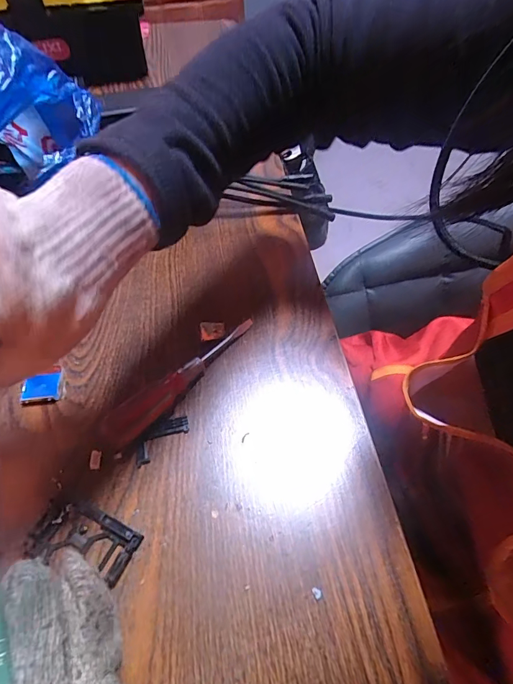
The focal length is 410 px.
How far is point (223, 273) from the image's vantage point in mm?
386

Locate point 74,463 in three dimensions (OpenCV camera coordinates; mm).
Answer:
(-124, 83, 276)

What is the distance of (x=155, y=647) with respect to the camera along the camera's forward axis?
21.8 cm

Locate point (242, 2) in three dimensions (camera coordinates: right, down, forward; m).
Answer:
(-0.038, -0.935, 1.123)

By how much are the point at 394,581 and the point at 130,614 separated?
15.0 cm

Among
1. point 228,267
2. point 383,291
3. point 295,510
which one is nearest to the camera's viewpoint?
point 295,510

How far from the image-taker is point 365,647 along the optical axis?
0.714ft

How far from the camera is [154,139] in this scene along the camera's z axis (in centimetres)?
19.6

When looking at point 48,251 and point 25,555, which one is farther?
point 25,555

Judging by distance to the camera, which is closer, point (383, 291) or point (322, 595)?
point (322, 595)

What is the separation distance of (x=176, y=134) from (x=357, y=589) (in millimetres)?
266

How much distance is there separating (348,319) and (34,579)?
0.549 m

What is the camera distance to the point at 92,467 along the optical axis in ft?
0.895

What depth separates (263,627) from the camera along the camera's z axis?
22.2 centimetres

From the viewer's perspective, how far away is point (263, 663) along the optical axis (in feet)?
0.700

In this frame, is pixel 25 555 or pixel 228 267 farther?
pixel 228 267

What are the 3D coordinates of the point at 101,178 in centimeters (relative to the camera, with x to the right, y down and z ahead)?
(-7.1, -7.5, 18.7)

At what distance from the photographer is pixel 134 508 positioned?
0.259 meters

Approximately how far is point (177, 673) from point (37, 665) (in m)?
0.096

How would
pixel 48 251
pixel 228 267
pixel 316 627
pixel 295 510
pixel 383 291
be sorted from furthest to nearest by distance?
pixel 383 291 > pixel 228 267 > pixel 295 510 > pixel 316 627 > pixel 48 251

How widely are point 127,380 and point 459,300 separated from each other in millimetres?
532

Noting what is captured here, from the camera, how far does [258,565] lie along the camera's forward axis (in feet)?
0.790

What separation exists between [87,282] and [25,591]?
0.126m
